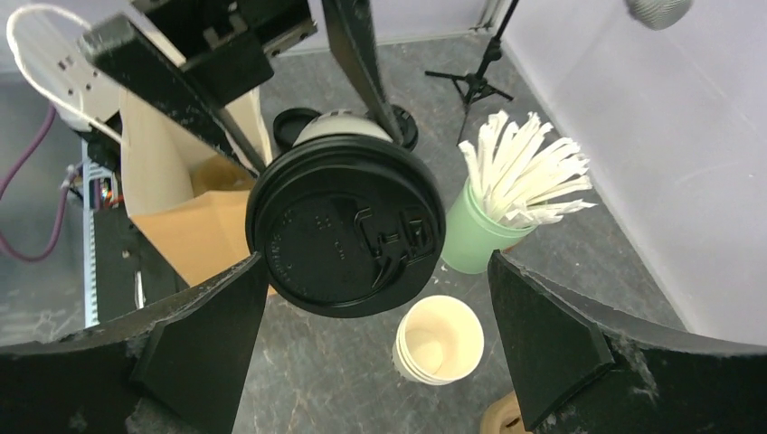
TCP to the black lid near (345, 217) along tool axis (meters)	0.02
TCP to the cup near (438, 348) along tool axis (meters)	0.11
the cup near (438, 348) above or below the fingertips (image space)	below
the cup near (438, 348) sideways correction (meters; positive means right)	0.08
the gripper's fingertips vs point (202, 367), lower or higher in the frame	higher
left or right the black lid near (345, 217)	left
